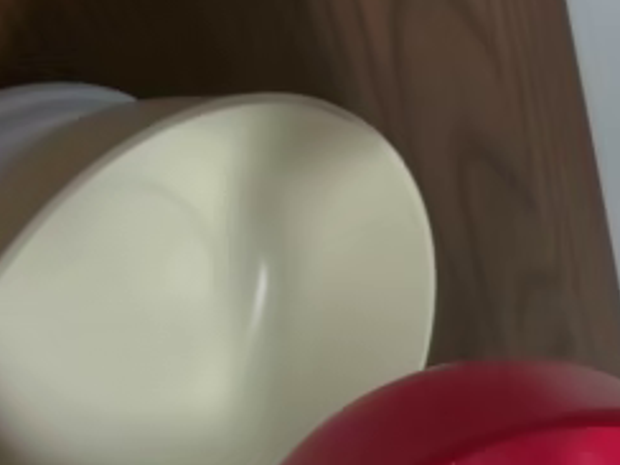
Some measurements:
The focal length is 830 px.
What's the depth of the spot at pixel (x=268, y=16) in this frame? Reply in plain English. Approximately 32.0 cm.
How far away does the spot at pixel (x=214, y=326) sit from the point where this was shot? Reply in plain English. Somewhere near 29.0 cm.
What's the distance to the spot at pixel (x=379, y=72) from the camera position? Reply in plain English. Approximately 37.7 cm.
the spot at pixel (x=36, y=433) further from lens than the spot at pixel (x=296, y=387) No
